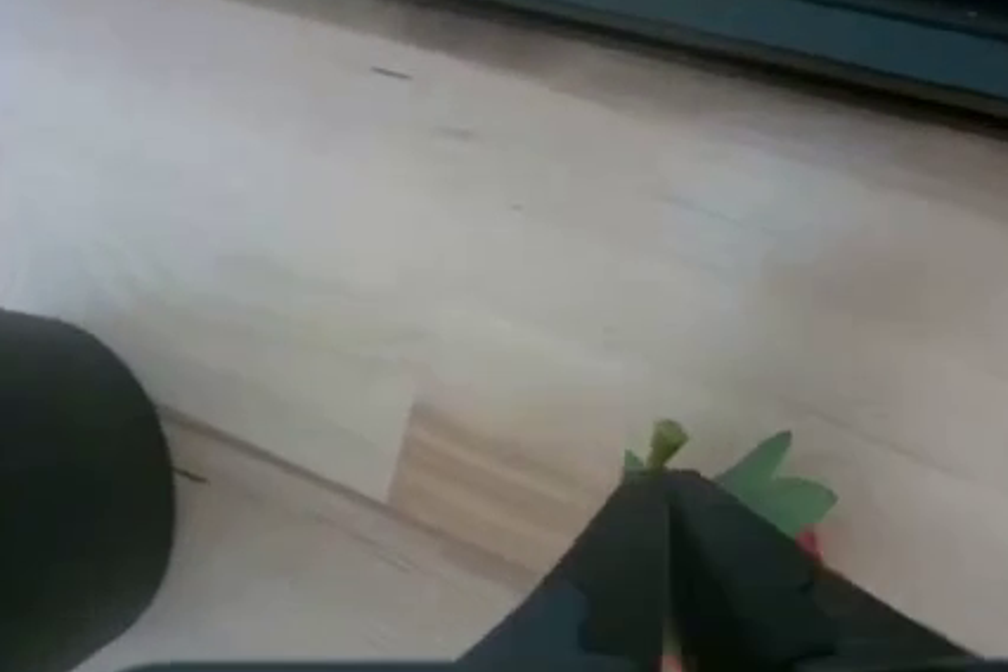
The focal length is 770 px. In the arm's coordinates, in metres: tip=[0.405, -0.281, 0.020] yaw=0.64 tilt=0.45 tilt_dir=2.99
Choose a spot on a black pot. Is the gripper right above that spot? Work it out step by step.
Black pot: pixel (1, 464)
Spot straight below the gripper: (695, 467)
Error right in the picture ≈ -0.113 m
Error up in the picture ≈ 0.001 m
Picture right, in the arm's axes = (cos(yaw), sin(yaw)) = (cos(0.64), sin(0.64)) = (0.802, 0.597)
Picture up, in the arm's axes = (-sin(yaw), cos(yaw)) = (-0.597, 0.802)
Move = error right × picture right + error up × picture up = -0.113 × (0.802, 0.597) + 0.001 × (-0.597, 0.802) = (-0.091, -0.067) m
Target = tip + move = (0.405, -0.281) + (-0.091, -0.067) = (0.314, -0.348) m
Length of the move = √((-0.091)² + (-0.067)²) = 0.113 m
Lined up (within 0.02 m)? 0.113 ≥ 0.02, so no
